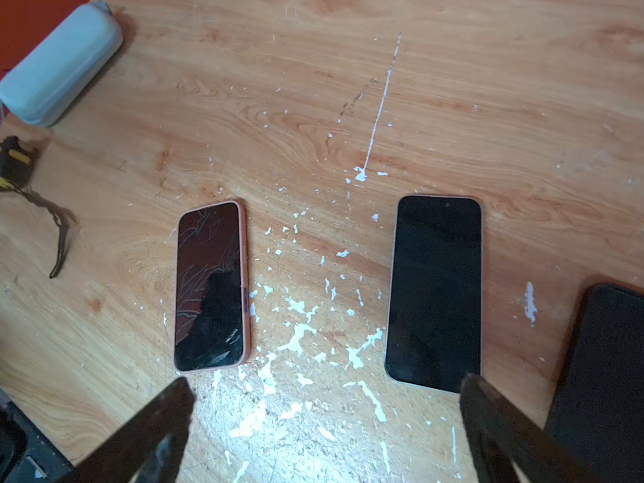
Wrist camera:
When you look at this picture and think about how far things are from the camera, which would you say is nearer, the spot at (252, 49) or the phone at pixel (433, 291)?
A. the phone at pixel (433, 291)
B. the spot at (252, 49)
A
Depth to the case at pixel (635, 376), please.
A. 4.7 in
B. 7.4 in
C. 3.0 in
B
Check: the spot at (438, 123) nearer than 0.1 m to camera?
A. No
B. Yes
A
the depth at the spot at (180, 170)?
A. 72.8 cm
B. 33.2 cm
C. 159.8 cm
B
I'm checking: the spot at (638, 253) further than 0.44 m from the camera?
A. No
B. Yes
A
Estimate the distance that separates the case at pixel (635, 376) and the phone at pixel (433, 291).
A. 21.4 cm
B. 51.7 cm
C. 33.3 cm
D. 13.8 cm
D
